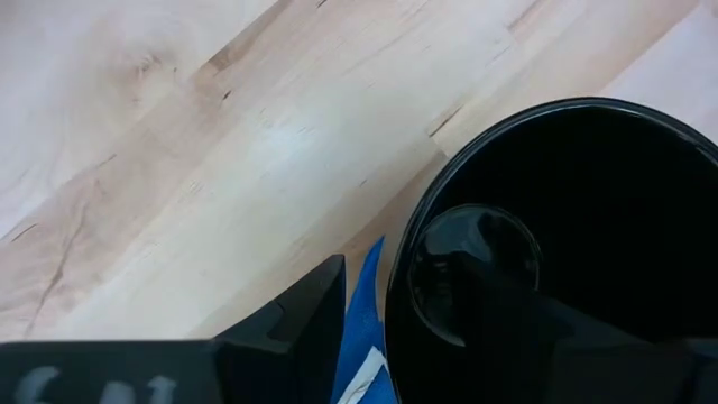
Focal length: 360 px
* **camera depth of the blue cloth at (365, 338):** 6.7 in
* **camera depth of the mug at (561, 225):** 6.3 in
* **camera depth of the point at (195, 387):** 1.4 in
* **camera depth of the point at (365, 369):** 6.7 in
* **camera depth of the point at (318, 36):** 6.7 in
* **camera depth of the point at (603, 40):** 7.2 in
